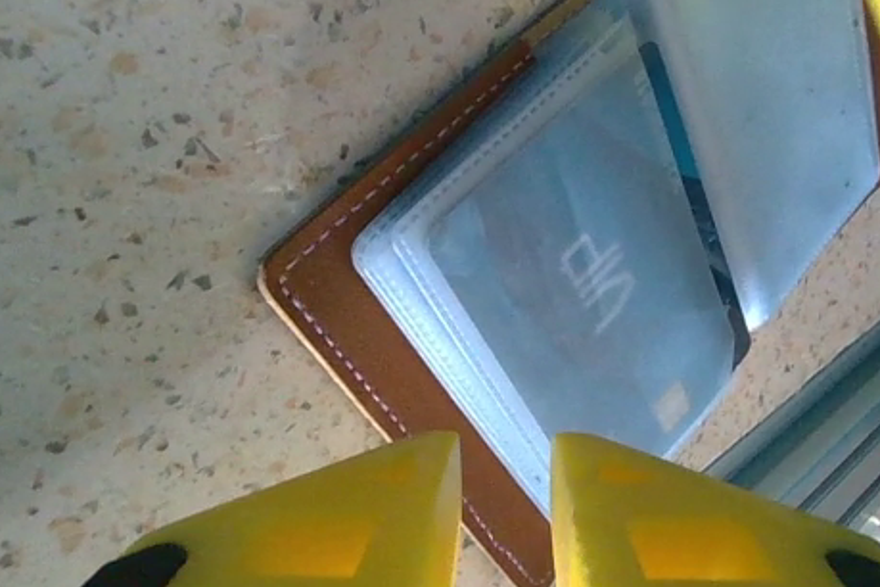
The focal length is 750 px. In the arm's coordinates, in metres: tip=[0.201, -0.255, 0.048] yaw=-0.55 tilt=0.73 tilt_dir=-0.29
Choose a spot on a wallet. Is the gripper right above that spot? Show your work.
Wallet: at (313, 286)
Spot straight below the gripper: (370, 366)
Offset right in the image ≈ -0.008 m
Offset up in the image ≈ 0.016 m
Image right, in the arm's axes = (cos(yaw), sin(yaw)) = (cos(-0.55), sin(-0.55)) = (0.853, -0.523)
Image up, in the arm's axes = (-sin(yaw), cos(yaw)) = (0.523, 0.853)
Move = offset right · image right + offset up · image up = -0.008 · (0.853, -0.523) + 0.016 · (0.523, 0.853) = (0.002, 0.018) m
Goal = tip + move = (0.201, -0.255) + (0.002, 0.018) = (0.203, -0.237) m
Length of the move = √(0.002² + 0.018²) = 0.018 m
Lined up (within 0.02 m)? 0.018 < 0.02, so yes
